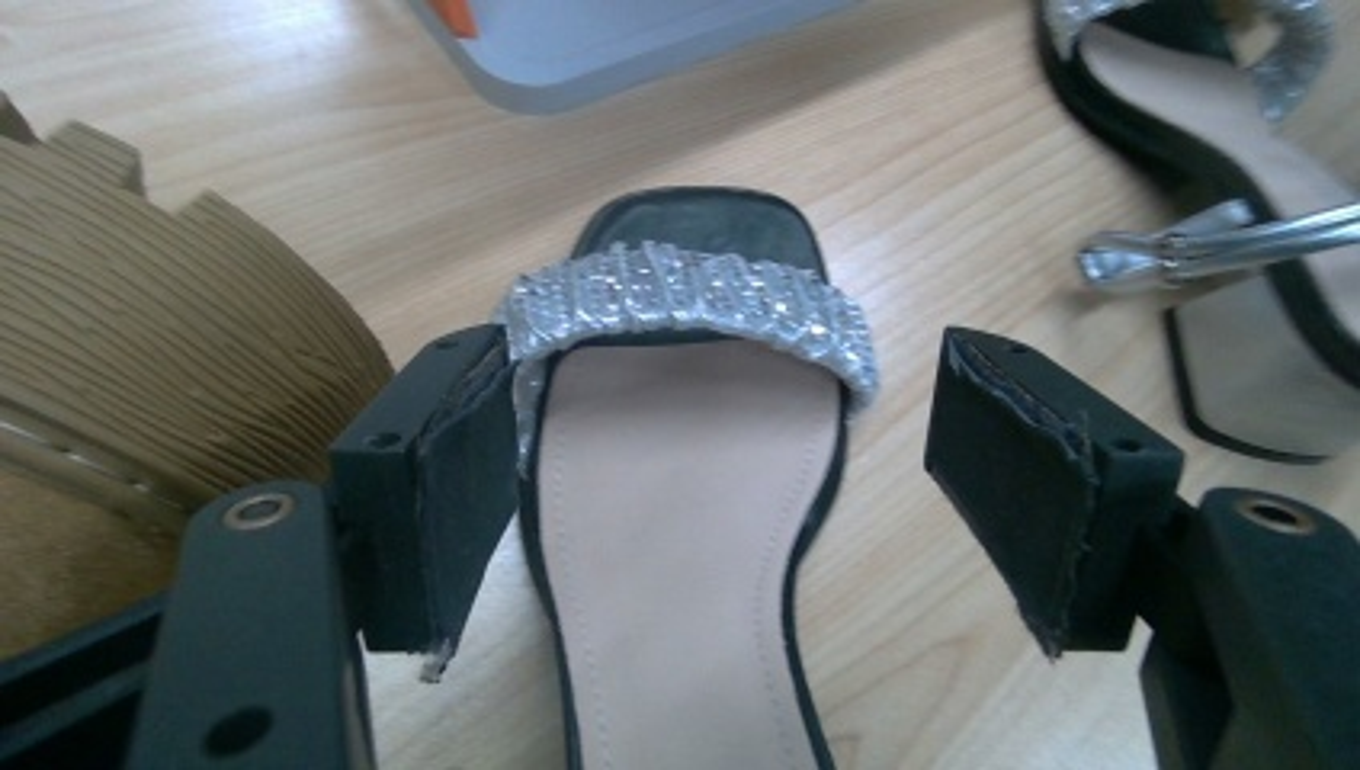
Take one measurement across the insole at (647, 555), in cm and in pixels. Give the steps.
Actual size ≈ 5.6 cm
Edge pixels: (543, 555), (790, 555)
Size in the image = 790 - 543 = 247 px
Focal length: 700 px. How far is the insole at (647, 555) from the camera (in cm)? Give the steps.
Distance from the camera = focal length × actual size / size in the image = 700 × 5.6 / 247 = 15.9 cm
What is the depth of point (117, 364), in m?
0.096
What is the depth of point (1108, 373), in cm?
22.9
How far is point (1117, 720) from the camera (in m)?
0.179
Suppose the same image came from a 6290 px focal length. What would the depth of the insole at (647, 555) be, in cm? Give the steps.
Distance from the camera = focal length × actual size / size in the image = 6290 × 5.6 / 247 = 142.6 cm
